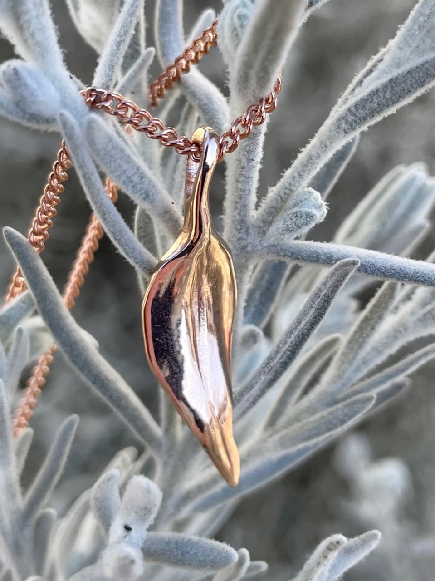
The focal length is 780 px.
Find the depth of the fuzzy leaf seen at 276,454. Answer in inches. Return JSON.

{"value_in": 2.8}

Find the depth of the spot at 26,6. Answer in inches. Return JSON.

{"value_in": 2.3}

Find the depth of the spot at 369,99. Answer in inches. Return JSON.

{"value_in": 2.4}

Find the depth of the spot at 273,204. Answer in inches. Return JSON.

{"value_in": 2.5}

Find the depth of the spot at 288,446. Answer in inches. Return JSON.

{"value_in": 2.7}

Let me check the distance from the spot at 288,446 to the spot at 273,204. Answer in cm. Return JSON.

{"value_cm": 2.2}

